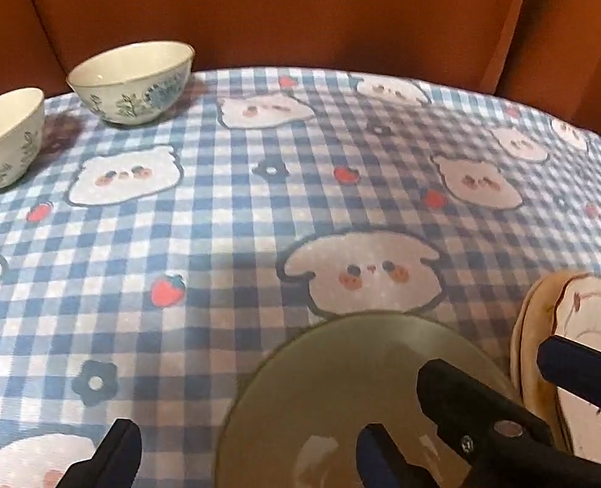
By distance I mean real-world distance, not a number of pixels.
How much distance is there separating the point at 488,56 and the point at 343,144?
311mm

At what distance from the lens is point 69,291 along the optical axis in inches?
8.52

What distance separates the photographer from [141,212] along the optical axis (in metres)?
0.270

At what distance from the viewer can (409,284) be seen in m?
0.252

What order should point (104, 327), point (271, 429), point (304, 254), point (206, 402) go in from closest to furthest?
point (271, 429)
point (206, 402)
point (104, 327)
point (304, 254)

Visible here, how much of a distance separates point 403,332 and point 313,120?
289mm

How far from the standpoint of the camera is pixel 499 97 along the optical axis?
1.685ft

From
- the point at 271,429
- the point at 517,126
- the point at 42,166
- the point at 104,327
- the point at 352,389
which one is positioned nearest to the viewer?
the point at 271,429

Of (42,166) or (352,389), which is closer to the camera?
(352,389)

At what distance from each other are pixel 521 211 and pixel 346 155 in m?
0.185

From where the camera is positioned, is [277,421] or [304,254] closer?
[277,421]

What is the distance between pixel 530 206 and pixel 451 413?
337 mm

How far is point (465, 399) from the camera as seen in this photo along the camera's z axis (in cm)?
9.2

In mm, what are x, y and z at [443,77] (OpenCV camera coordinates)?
(209, -248, 486)

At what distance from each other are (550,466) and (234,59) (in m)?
0.499

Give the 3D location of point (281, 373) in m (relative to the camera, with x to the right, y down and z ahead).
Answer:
(-0.006, 0.045, 0.127)

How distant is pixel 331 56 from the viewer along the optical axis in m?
0.461

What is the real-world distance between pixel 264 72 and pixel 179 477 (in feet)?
1.458

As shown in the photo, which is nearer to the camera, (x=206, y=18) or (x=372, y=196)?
(x=372, y=196)

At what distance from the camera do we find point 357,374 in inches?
5.49

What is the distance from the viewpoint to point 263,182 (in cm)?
30.5

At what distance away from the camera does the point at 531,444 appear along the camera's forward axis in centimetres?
6.4

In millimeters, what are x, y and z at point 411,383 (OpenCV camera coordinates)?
(46, 54, 142)
